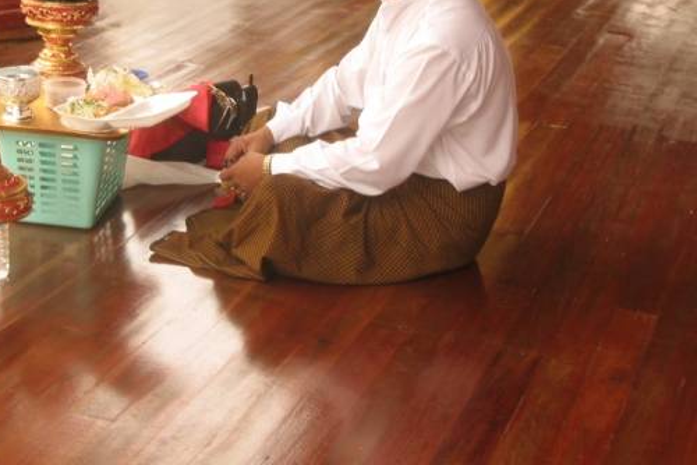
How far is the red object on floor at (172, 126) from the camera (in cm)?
412.1
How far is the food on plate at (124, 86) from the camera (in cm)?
377.9
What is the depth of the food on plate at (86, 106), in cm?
367.4
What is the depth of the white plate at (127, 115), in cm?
372.5
